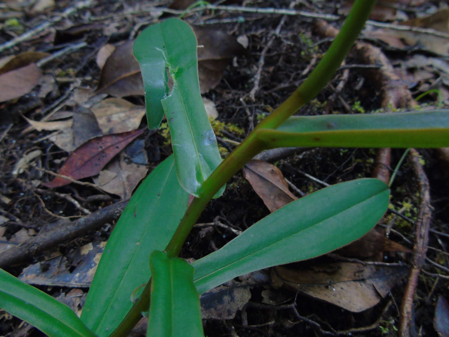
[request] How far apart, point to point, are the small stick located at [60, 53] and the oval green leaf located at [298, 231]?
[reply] about 0.306 m
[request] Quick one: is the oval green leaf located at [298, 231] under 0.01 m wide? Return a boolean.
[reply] false
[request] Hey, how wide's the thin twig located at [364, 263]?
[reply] about 0.002 m
